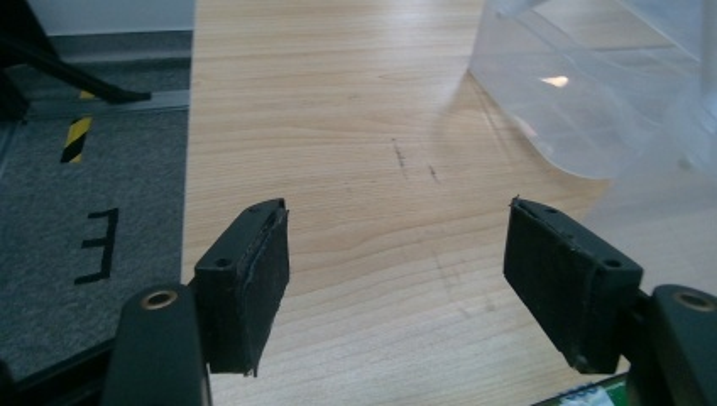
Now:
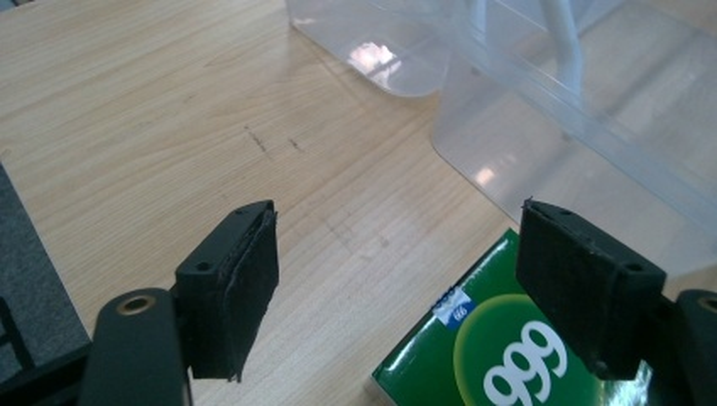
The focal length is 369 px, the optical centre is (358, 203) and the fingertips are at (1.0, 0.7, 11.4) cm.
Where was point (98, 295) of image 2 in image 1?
[207, 224]
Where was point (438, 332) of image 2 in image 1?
out of view
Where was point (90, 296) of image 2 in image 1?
[200, 221]
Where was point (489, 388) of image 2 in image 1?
out of view
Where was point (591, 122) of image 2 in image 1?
out of view
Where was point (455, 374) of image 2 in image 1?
out of view
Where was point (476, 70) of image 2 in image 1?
[686, 162]
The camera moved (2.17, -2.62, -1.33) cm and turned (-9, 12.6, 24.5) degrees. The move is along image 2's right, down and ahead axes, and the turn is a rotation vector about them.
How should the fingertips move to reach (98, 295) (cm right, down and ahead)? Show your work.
Same point in image 1: (207, 224)
Lens distortion: small
Without the rotation = (207, 224) rotated by (9, -12.6, -24.5) degrees = (119, 253)
Shift in y = 253 − 295 = -42 px
Pixels from centre = 253 − 203 = 50 px
Depth = (focal length × move down − pixels from centre × move ahead) / shift = (369 × (-2.62) − 50 × (-1.33)) / (-42) = (-966.78 − (-66.5)) / (-42) = -900.28 / (-42) = 21.4 cm
Right of the camera ≈ -15.3 cm
Down from the camera ≈ 5.4 cm
From the fingertips = (right, down, depth) − fingertips = (-15.3, 5.4, 21.4) − (1.0, 0.7, 11.4) = (-16.3, 4.7, 10.0) cm
Would the fingertips close on that exact spot? no
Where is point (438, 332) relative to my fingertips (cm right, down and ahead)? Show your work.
Same point in image 1: out of view, so can't triangulate
Depth by eye ≈ 13.9 cm
Right of the camera = (x − centre x) × depth / focal length = (438 − 358) × 13.9 / 369 = 3.0 cm
Down from the camera = (y − centre y) × depth / focal length = (332 − 203) × 13.9 / 369 = 4.9 cm
From the fingertips = (right, down, depth) − fingertips = (3.0, 4.9, 13.9) − (1.0, 0.7, 11.4) = (2.0, 4.2, 2.5) cm
Would the fingertips close on that exact spot? no
